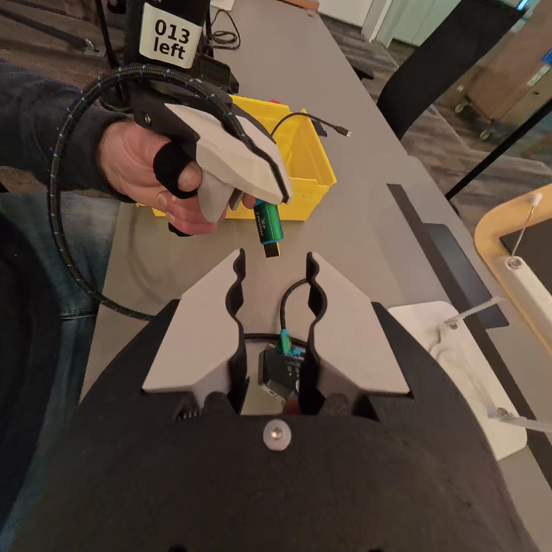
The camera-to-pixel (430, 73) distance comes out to 92.4 centimetres.
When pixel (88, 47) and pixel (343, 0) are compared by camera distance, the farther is pixel (343, 0).
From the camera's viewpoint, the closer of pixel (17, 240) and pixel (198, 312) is pixel (198, 312).
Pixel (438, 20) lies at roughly 382.2 centimetres from the camera.
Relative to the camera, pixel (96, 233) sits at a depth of 36.3 centimetres.
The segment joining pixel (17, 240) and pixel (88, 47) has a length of 246.9 centimetres.
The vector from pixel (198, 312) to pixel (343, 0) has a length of 563.8 centimetres.
